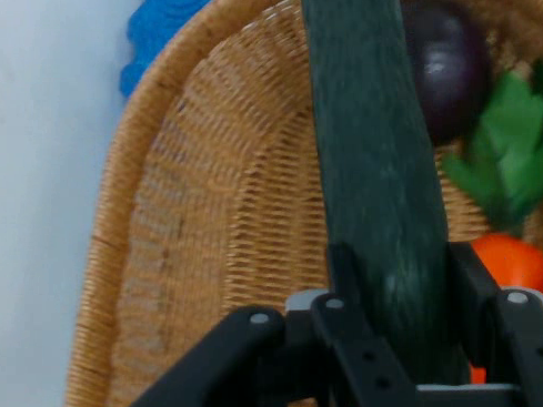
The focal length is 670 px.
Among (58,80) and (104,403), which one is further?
(58,80)

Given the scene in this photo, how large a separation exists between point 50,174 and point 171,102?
0.601ft

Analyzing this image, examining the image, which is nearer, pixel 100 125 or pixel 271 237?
pixel 271 237

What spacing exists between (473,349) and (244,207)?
0.254 metres

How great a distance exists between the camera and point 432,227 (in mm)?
182

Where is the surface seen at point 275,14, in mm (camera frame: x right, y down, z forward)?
(3, -107, 382)

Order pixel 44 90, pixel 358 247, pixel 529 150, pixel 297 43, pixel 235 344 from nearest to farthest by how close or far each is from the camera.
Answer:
pixel 235 344 < pixel 358 247 < pixel 529 150 < pixel 297 43 < pixel 44 90

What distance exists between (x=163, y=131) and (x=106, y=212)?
6.0 centimetres

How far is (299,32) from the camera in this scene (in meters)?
0.387

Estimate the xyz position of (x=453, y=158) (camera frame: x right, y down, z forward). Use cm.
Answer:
(9.7, -2.4, 35.6)

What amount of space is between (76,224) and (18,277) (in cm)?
7.8

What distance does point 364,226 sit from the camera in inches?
7.16

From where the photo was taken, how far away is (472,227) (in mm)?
348

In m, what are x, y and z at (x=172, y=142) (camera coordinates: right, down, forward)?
(-0.058, -0.036, 0.396)

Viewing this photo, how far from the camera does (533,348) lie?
0.119 metres

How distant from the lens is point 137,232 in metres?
0.383

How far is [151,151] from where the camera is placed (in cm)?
39.0

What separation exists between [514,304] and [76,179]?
46.9 cm

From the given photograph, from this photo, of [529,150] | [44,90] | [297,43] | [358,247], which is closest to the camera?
[358,247]

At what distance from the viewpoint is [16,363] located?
480 mm

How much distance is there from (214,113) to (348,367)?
30.1 cm

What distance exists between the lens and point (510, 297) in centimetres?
14.7

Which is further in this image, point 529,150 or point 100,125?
point 100,125
